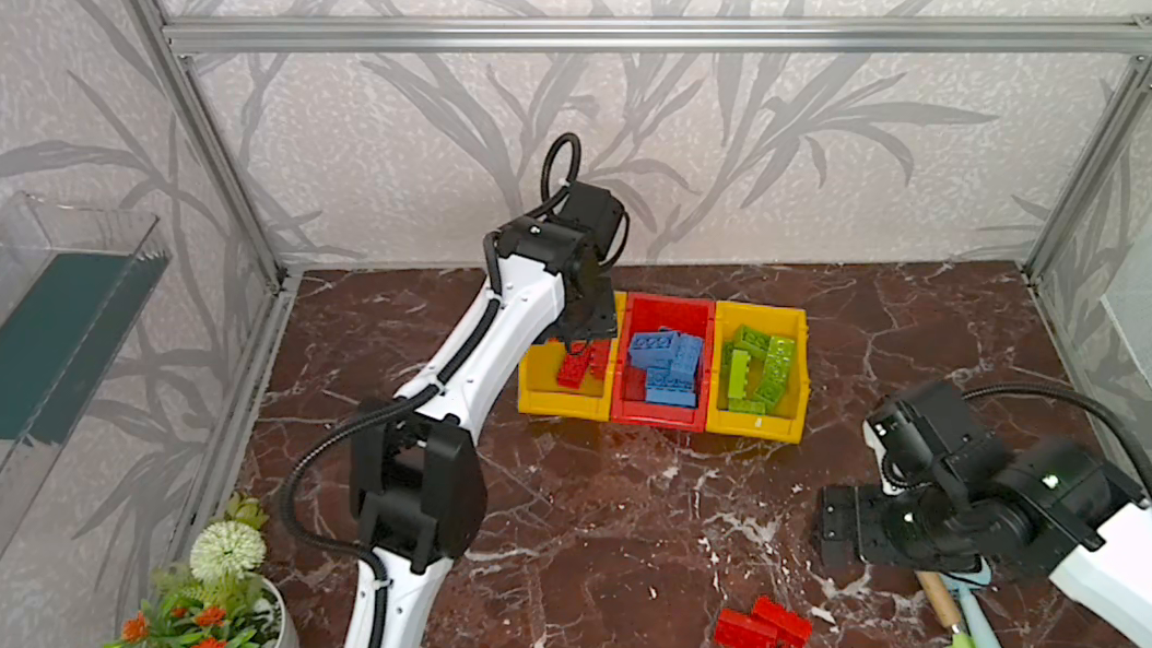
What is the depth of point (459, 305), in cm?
120.0
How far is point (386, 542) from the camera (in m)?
0.65
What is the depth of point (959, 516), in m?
0.54
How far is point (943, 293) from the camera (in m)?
1.21
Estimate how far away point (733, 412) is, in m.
1.03
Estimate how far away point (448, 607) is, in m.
0.90
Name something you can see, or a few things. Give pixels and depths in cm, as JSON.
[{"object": "green lego long diagonal", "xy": [738, 374], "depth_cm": 104.8}, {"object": "green lego near blue pile", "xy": [778, 360], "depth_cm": 109.0}]
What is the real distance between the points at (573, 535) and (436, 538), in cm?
35.5
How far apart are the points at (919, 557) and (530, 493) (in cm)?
49.6
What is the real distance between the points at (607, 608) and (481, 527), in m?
0.30
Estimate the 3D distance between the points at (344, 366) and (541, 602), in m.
0.45
